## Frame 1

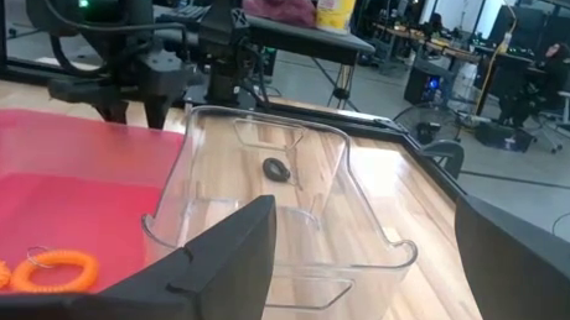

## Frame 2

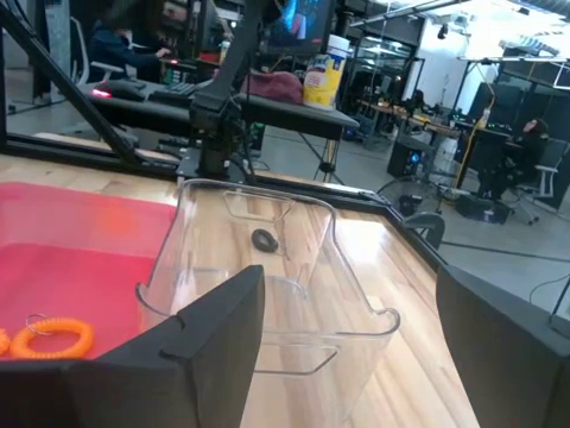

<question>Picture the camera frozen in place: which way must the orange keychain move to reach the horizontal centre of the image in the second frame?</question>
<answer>right</answer>
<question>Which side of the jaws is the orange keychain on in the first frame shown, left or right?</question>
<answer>left</answer>
